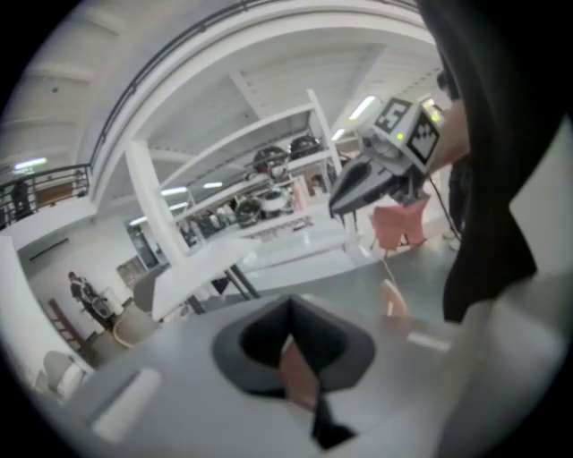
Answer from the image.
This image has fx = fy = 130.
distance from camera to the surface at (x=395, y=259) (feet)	4
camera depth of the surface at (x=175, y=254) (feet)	4
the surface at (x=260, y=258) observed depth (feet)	5
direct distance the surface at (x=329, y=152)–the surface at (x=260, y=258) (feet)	4
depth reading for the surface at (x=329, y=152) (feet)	3
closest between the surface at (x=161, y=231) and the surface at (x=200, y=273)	surface at (x=200, y=273)
